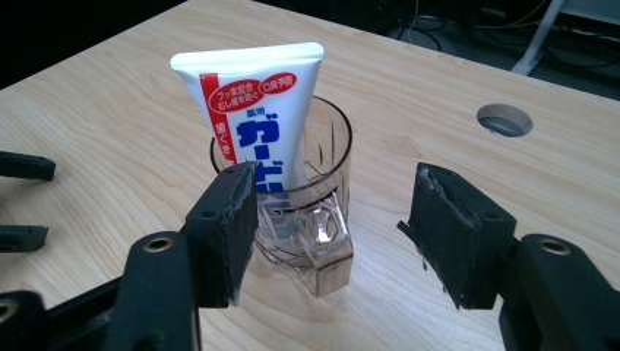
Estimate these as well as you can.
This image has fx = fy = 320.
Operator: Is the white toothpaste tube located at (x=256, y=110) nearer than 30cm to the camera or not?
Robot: Yes
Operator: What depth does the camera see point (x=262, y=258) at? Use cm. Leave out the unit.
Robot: 23.7
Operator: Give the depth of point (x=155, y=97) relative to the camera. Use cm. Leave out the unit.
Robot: 38.3
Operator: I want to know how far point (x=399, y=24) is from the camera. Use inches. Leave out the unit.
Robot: 67.1
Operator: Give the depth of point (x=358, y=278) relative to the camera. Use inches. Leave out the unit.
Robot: 8.7
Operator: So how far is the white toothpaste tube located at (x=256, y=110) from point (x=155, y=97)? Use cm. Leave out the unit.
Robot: 30.4
